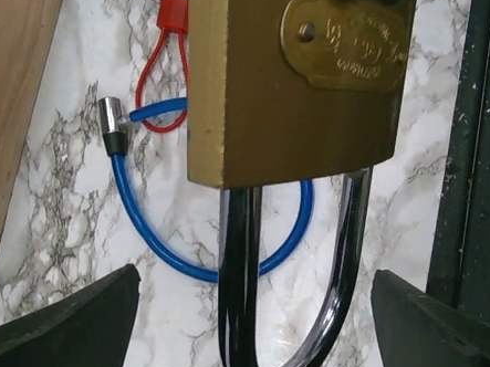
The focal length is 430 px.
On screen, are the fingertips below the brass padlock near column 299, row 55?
Yes.
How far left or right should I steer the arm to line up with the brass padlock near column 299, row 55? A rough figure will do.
10 mm to the right.
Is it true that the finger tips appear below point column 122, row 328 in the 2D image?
No.
